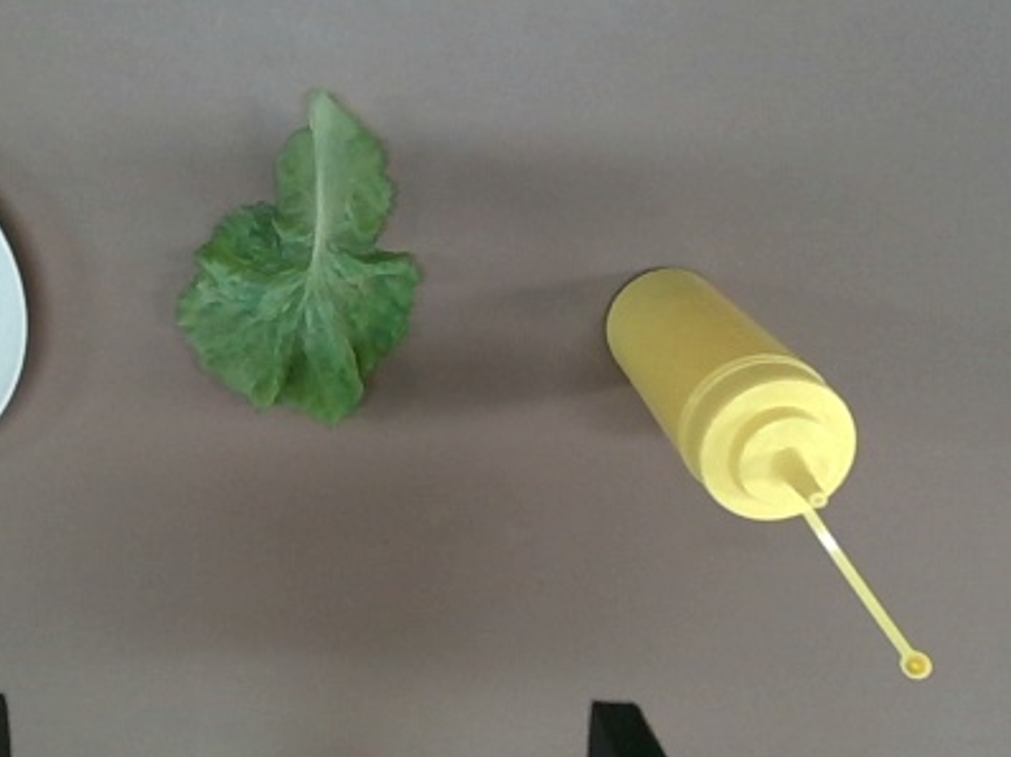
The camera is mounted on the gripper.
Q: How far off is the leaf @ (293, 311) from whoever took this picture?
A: 52 cm
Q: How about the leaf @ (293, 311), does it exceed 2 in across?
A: yes
